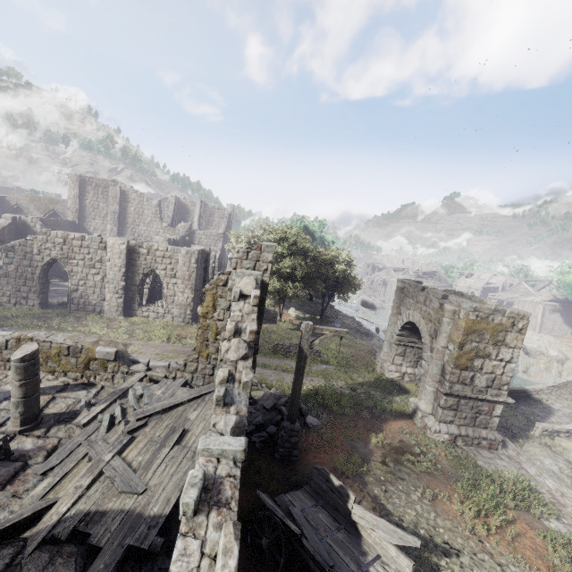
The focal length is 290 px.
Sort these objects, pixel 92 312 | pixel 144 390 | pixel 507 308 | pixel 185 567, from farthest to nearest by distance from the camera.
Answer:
pixel 92 312, pixel 507 308, pixel 144 390, pixel 185 567

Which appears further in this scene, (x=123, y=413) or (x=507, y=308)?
(x=507, y=308)

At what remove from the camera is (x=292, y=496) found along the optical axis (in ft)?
24.7

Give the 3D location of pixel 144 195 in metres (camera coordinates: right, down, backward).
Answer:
(-19.21, -12.30, -38.78)

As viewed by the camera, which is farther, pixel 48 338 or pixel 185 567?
pixel 48 338

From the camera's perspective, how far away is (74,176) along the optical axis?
37.1 meters

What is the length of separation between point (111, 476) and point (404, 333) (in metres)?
15.7

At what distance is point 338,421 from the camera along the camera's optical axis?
12367mm

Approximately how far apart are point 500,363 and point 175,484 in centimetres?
1262

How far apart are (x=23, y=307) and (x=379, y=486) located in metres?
25.5

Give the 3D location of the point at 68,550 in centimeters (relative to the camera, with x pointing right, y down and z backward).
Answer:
(-387, 471, -508)

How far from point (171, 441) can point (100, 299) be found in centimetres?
1850

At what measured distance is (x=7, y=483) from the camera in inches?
241

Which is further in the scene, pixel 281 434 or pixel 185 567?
pixel 281 434

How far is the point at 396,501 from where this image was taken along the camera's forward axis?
851 cm

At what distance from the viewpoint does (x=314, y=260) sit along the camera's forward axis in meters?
22.5

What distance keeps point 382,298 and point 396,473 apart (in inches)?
2906

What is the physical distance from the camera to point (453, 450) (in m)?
11.6

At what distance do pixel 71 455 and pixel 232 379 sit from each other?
424 centimetres

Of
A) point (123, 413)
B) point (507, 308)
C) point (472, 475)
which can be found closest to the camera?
point (123, 413)

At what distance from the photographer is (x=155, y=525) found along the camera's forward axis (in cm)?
525

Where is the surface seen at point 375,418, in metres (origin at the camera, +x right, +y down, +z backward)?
(4.07, 6.01, -12.95)

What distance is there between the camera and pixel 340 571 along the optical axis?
570 cm
